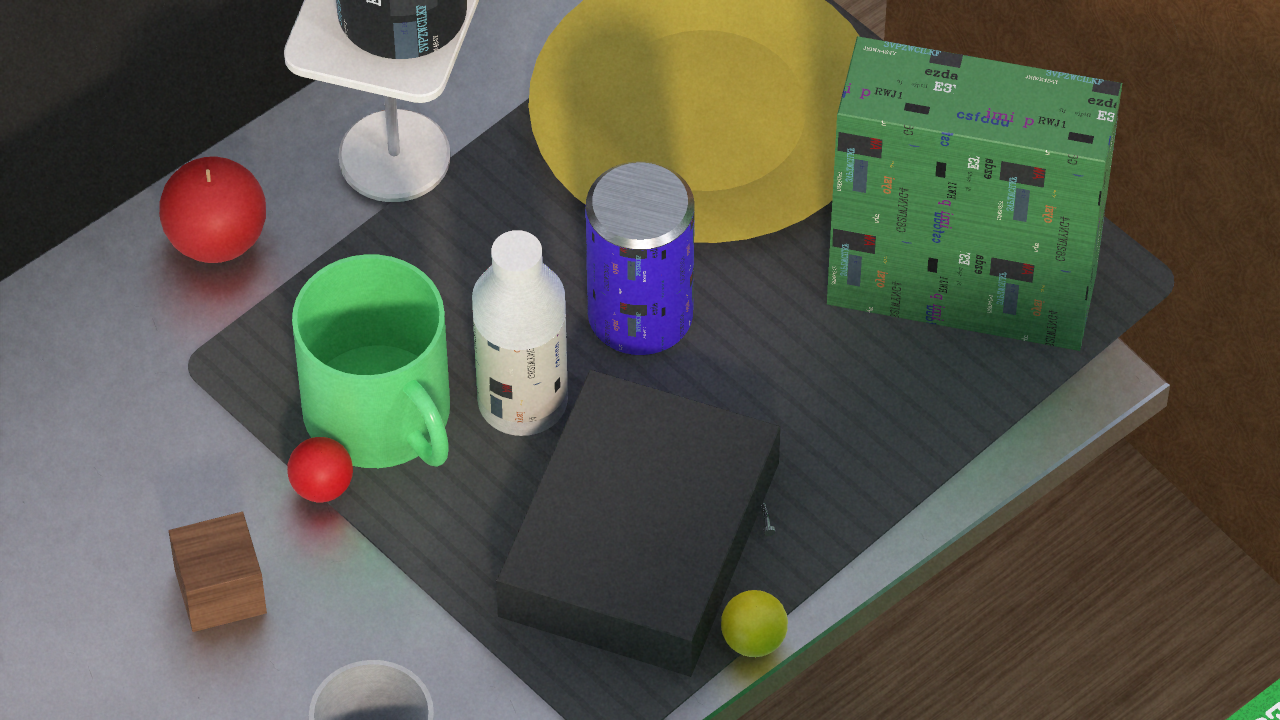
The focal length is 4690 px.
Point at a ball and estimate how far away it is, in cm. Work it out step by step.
Location: (320, 469)
Endpoints: (287, 469), (352, 469)
Size in the image = 352 - 287 = 65 px
Physical size ~ 3.9 cm
Depth = focal length * physical size / size in the image = 4690 * 3.9 / 65 = 281.4 cm
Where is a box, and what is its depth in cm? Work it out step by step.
Location: (970, 192)
Endpoints: (834, 169), (1103, 217)
Size in the image = sqrt((1103 - 834)**2 + (217 - 169)**2) = 273 px
Physical size ~ 16.4 cm
Depth = focal length * physical size / size in the image = 4690 * 16.4 / 273 = 281.7 cm
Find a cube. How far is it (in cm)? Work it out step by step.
Location: (217, 571)
Endpoints: (205, 521), (230, 622)
Size in the image = sqrt((230 - 205)**2 + (622 - 521)**2) = 104 px
Physical size ~ 6.3 cm
Depth = focal length * physical size / size in the image = 4690 * 6.3 / 104 = 284.1 cm
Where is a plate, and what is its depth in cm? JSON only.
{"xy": [699, 103], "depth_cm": 302.8}
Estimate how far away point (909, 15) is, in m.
3.510
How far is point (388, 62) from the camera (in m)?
2.865
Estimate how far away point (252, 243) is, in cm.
294.6
